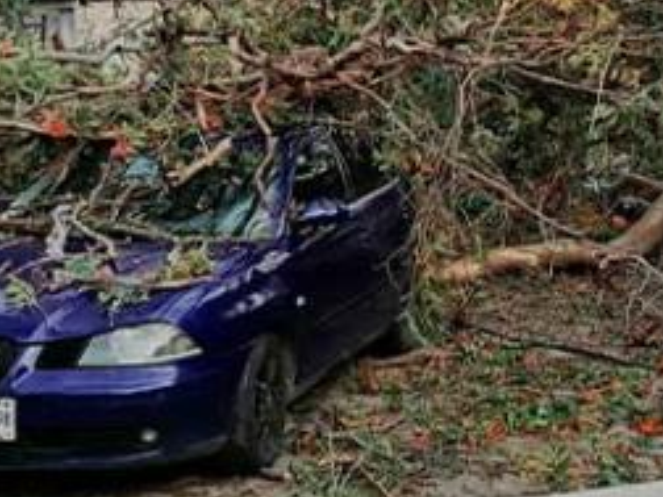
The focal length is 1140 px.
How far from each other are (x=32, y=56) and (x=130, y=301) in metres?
1.75

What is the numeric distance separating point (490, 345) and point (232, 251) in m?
2.30

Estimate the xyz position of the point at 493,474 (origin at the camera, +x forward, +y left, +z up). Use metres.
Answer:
(5.10, -0.73, -1.01)

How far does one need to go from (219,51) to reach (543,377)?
250 centimetres

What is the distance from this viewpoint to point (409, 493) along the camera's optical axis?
16.3 feet

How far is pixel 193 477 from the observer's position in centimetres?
528

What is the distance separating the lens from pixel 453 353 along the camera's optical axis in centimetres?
677

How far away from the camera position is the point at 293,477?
17.0ft

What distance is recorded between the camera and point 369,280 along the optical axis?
6.17 meters

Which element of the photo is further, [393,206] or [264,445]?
[393,206]

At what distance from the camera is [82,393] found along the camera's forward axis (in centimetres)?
475

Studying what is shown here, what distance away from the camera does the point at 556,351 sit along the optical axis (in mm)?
6773

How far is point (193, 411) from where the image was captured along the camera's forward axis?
4840mm

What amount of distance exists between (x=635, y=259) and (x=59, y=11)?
3811 millimetres

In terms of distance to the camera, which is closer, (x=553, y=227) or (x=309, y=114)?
(x=309, y=114)

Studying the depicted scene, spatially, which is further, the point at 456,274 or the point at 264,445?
the point at 456,274

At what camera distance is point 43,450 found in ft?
16.0

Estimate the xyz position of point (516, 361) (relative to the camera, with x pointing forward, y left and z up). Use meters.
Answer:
(6.63, -1.09, -0.67)

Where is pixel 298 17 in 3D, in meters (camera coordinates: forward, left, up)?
(6.14, 0.17, 1.24)

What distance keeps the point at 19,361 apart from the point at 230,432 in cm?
89

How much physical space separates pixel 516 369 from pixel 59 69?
116 inches
